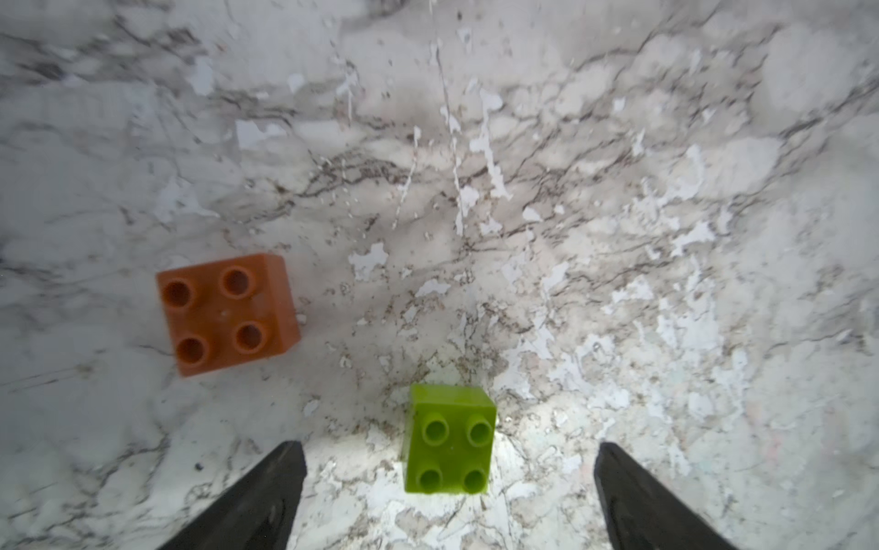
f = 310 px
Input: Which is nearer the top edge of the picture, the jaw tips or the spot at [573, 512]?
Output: the jaw tips
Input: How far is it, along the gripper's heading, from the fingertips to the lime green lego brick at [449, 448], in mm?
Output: 10 millimeters
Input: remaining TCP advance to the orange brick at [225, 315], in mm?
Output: 20 millimeters
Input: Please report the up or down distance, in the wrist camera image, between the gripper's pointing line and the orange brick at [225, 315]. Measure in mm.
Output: up: 35 millimeters
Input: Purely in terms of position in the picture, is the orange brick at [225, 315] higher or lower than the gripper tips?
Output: higher
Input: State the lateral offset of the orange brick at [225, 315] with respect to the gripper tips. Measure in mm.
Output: left: 69 millimeters
